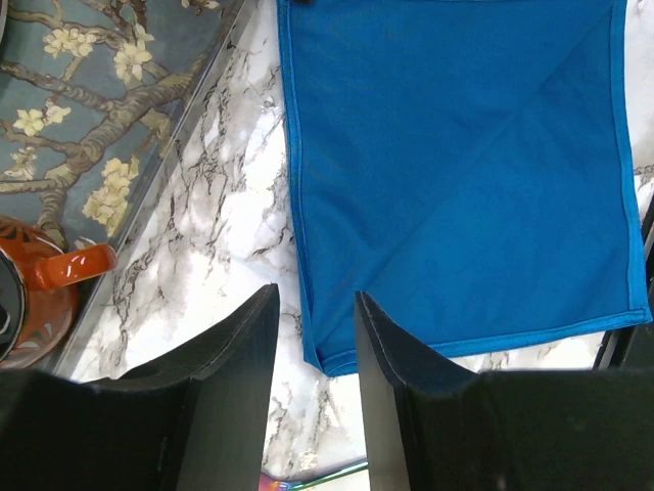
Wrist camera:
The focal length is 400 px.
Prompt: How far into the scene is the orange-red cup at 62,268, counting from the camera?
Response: 17.5 centimetres.

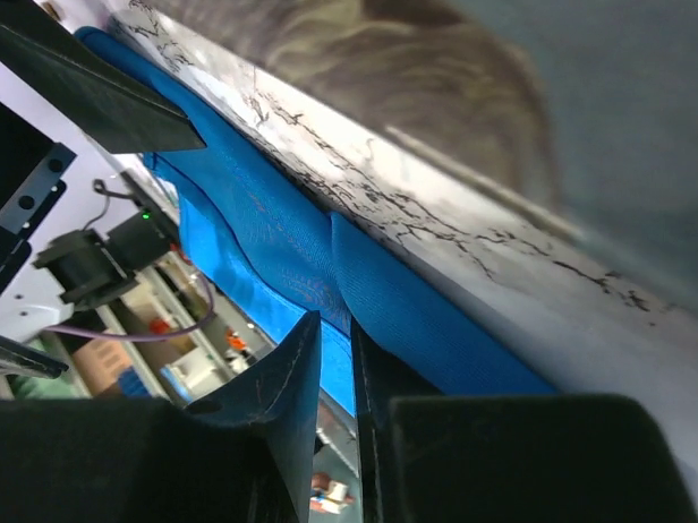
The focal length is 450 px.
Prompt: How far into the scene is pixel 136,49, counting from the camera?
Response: 16.4 centimetres.

